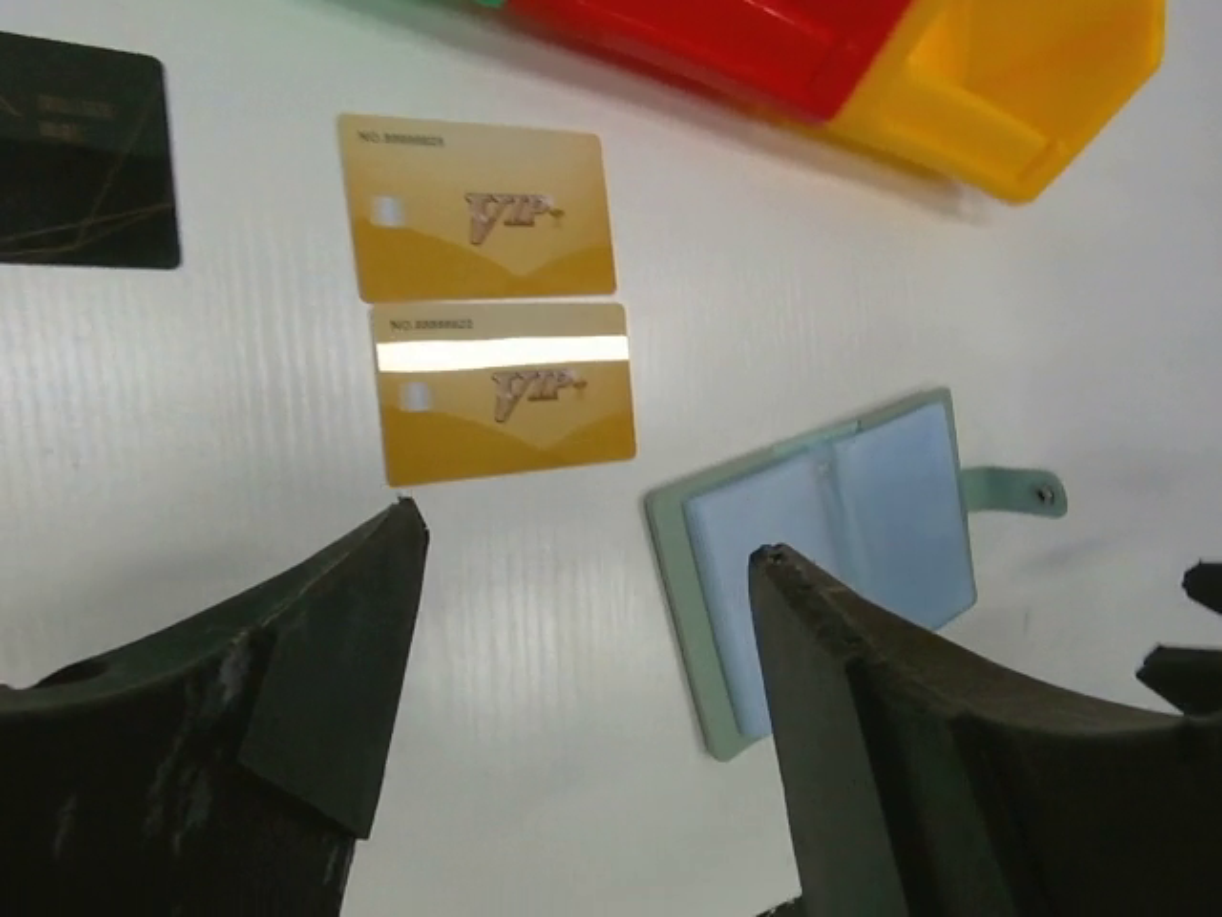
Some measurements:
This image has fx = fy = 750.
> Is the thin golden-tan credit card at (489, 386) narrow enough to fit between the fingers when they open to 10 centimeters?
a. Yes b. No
a
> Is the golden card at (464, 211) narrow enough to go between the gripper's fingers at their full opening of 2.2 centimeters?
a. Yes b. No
b
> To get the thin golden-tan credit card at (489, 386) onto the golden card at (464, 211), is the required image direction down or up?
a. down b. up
b
